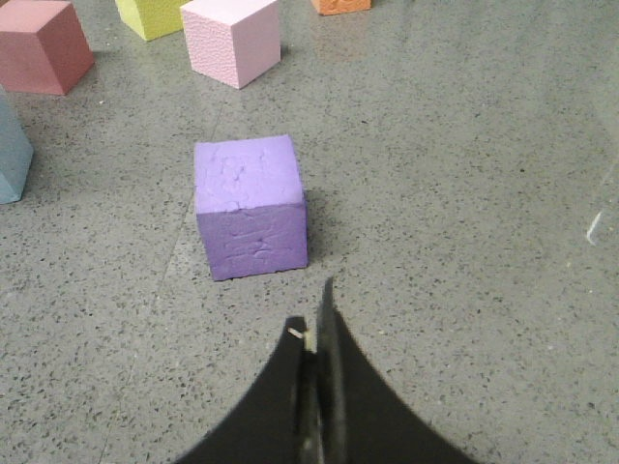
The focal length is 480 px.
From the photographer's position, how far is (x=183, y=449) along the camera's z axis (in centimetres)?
22.6

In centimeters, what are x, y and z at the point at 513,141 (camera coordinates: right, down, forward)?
(16.1, -6.2, 37.4)

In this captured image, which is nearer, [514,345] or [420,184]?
[514,345]

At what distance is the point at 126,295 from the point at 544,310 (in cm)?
24.2

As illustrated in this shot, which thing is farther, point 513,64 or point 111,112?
point 513,64

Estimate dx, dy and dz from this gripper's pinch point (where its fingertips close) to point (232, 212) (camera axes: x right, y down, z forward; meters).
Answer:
(-0.042, -0.036, 0.135)

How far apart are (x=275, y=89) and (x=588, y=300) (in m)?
0.30

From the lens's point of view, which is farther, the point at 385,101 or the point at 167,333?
the point at 385,101

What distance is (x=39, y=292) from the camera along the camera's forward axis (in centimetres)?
28.9

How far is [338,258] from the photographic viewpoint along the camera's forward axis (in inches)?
11.81

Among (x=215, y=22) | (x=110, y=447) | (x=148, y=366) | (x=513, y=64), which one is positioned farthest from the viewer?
(x=513, y=64)

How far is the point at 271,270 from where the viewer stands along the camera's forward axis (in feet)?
0.95

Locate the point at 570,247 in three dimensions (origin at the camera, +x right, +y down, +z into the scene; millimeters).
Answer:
(165, 17, 301)

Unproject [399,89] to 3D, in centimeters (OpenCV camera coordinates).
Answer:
(8.4, -11.8, 42.9)

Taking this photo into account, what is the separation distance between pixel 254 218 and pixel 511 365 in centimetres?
15.5

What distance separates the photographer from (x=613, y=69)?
44.2 centimetres

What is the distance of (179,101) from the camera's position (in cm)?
42.4

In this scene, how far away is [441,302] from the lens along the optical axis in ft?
0.91

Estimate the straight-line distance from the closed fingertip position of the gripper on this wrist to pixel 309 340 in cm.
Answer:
1.6

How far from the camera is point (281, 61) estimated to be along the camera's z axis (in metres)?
0.47

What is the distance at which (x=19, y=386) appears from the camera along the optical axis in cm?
24.9

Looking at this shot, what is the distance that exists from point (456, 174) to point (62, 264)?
10.84 inches

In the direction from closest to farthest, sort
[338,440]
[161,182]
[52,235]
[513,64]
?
[338,440] < [52,235] < [161,182] < [513,64]

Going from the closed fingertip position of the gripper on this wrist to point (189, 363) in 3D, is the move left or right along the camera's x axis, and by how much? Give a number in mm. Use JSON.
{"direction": "left", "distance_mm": 65}

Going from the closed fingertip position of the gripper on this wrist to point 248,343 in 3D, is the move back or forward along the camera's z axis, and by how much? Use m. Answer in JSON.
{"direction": "forward", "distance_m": 0.145}

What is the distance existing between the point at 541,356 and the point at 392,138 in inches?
7.70

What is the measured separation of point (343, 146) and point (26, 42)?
27.9cm
